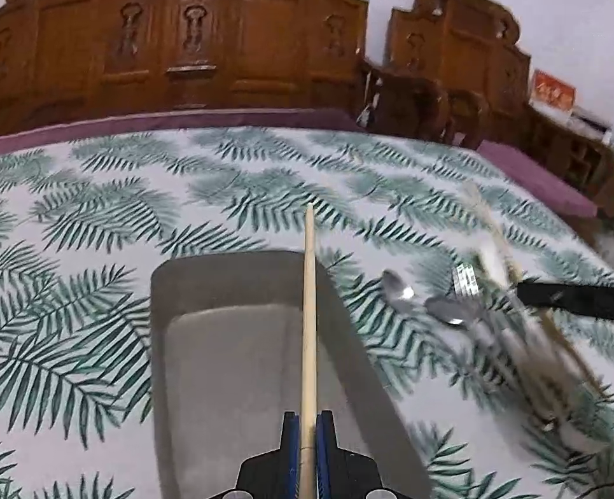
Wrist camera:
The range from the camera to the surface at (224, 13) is 1155 mm.
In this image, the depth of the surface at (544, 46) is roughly 1440 mm.
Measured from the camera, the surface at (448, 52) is 1380 mm away.
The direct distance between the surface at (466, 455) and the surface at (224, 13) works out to 1395 mm.
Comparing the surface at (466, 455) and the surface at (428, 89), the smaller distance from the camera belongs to the surface at (466, 455).
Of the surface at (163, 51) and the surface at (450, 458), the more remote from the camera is the surface at (163, 51).
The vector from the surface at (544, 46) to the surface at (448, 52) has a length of 588 mm.
